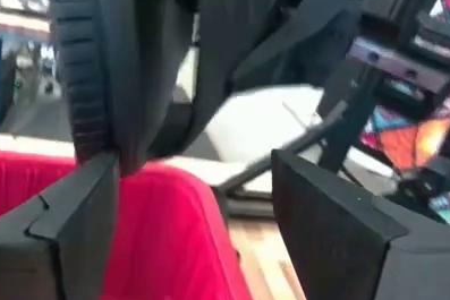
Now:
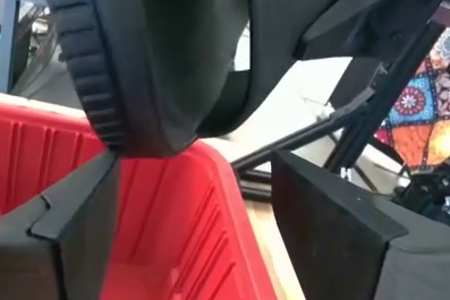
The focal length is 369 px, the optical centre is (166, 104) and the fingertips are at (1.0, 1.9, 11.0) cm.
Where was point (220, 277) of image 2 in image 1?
out of view
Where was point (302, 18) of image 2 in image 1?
[233, 56]
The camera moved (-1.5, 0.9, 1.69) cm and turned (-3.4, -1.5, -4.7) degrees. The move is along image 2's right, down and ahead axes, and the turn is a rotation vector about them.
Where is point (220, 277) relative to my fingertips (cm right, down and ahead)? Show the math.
Same point in image 1: out of view, so can't triangulate
Depth by eye ≈ 31.5 cm
Right of the camera ≈ 4.6 cm
Down from the camera ≈ 15.0 cm
Offset = (right, down, depth) − fingertips = (4.6, 15.0, 31.5) − (1.0, 1.9, 11.0) = (3.6, 13.1, 20.5) cm
Between the fingers? no
